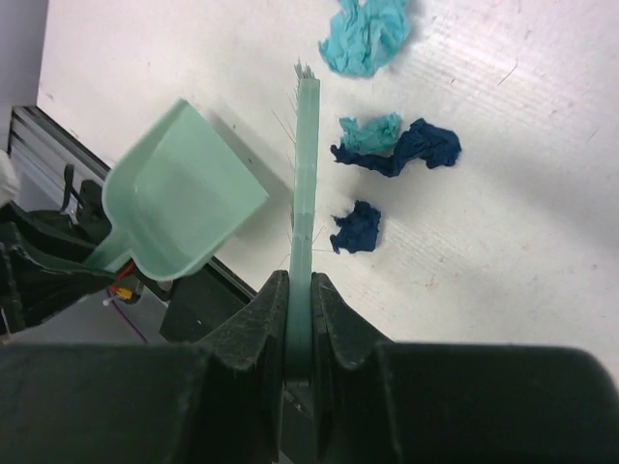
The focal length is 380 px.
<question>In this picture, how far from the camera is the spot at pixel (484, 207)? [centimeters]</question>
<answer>28.8 centimeters</answer>
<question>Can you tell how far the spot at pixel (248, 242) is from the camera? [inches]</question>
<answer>16.1 inches</answer>
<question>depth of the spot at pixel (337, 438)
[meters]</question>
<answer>0.064 meters</answer>
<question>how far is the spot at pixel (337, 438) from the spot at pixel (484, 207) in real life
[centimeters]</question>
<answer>26.4 centimeters</answer>
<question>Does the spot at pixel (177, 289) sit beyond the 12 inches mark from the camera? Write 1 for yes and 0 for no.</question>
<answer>1</answer>
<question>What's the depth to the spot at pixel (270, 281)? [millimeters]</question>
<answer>128 millimeters</answer>
